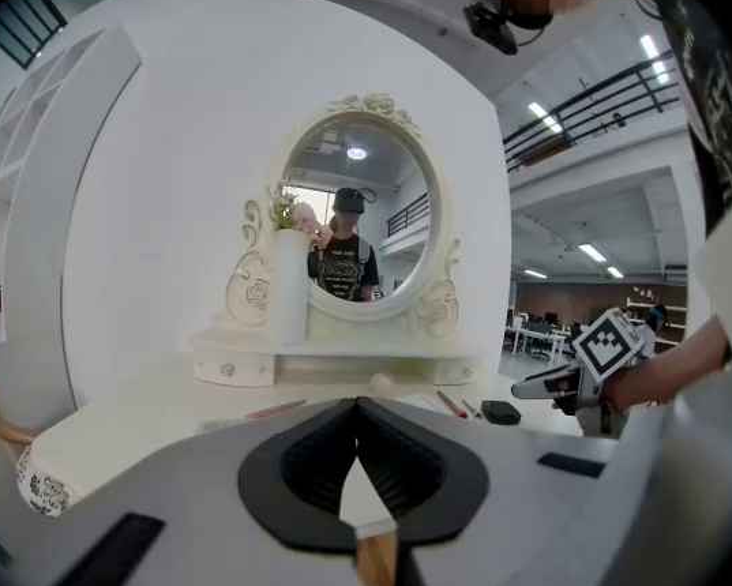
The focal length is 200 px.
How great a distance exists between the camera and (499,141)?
76.2 cm

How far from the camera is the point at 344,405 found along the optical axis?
94mm

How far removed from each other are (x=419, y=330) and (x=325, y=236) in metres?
0.372

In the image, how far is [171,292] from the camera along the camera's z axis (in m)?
0.403

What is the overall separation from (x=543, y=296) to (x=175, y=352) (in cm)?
743.0

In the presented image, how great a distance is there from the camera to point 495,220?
2.345 feet

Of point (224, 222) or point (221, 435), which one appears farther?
point (224, 222)

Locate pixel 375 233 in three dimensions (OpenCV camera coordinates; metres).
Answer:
(0.028, -0.173, 0.587)

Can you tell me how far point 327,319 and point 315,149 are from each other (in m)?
0.485

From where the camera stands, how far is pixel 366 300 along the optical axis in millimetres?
562

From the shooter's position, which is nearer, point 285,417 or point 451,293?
point 285,417

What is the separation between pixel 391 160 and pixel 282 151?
33.1 centimetres

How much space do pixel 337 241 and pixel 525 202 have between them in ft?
10.551

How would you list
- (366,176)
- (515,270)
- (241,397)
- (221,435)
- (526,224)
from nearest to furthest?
(221,435), (241,397), (366,176), (526,224), (515,270)

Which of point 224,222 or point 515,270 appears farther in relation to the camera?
point 515,270

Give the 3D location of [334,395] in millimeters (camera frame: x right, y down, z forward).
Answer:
(-61, 205, 377)

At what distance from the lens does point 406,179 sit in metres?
0.610

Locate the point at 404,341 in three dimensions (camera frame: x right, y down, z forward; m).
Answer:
(0.110, 0.139, 0.576)

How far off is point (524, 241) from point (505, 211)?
14.322 ft

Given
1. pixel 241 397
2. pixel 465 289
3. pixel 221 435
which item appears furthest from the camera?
pixel 465 289

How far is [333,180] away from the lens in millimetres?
542

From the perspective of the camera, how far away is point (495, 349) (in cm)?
72.9

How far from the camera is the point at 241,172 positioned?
440 millimetres
